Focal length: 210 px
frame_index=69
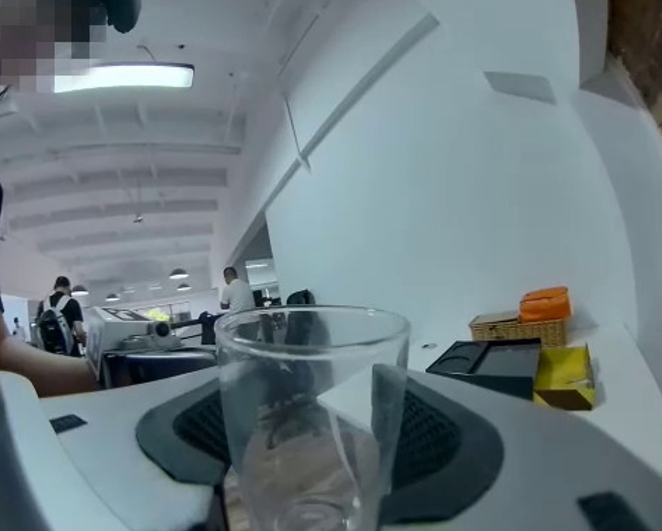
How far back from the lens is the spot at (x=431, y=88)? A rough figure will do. 0.7m
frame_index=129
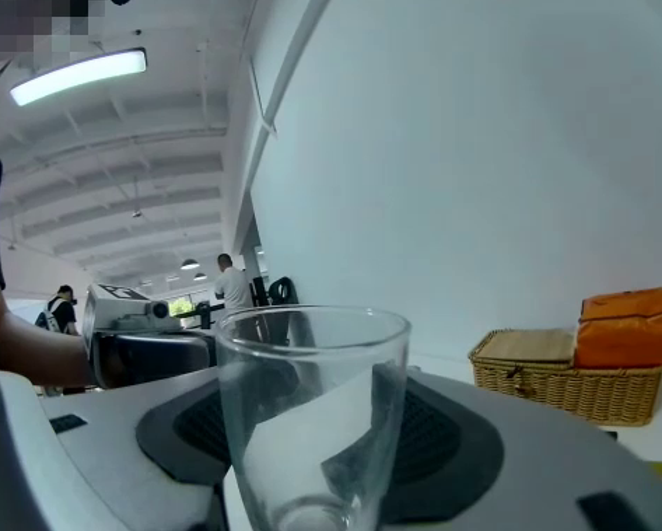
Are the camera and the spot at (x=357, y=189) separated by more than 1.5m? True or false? false
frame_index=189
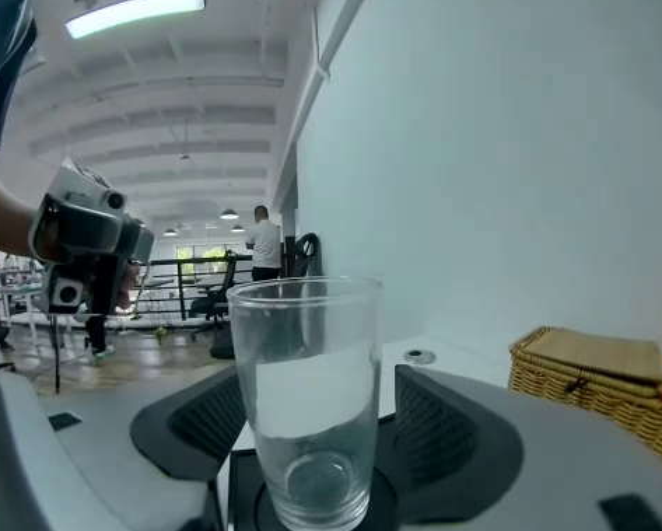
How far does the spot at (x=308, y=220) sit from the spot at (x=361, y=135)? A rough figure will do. 1.0m
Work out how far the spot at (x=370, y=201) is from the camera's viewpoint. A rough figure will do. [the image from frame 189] 0.8m
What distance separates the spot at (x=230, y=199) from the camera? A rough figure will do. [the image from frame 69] 3.4m
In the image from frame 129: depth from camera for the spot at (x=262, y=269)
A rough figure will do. 4.7m
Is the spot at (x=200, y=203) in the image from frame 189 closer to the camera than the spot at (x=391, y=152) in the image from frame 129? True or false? false
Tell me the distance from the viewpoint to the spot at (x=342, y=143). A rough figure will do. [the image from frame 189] 0.9m
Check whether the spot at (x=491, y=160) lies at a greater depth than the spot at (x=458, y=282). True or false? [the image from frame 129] false
